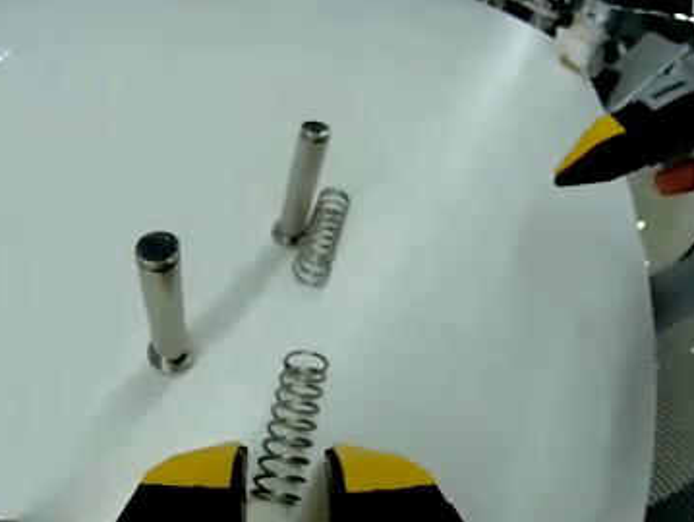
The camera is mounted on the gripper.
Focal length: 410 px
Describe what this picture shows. A gripper with yellow and black fingertips is poised over a white surface holding metal pins and coil springs, with another yellow and black tip at the right.
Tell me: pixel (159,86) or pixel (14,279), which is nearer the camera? Pixel (14,279).
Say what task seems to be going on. Picking up a spring, perhaps for assembly
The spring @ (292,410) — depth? 5.3 inches.
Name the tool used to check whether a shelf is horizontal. A spirit level
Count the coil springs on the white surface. There are two coil springs.
